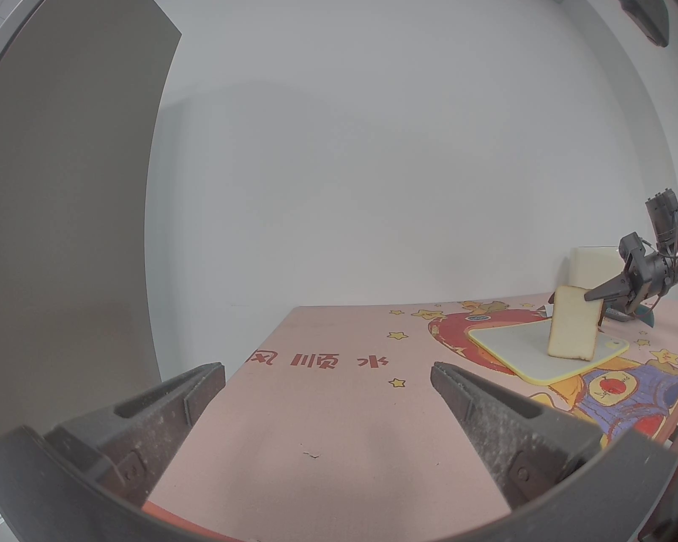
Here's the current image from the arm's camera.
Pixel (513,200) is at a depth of 60.5 cm.
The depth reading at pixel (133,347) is 37.0 cm.
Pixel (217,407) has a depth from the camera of 18.0 cm.
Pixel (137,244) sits 39.2 cm from the camera.
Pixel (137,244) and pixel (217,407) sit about 45.5 cm from each other.
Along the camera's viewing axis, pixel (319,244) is 61.2 cm out.
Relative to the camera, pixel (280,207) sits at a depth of 60.3 cm.
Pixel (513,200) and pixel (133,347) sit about 116.4 cm from each other.
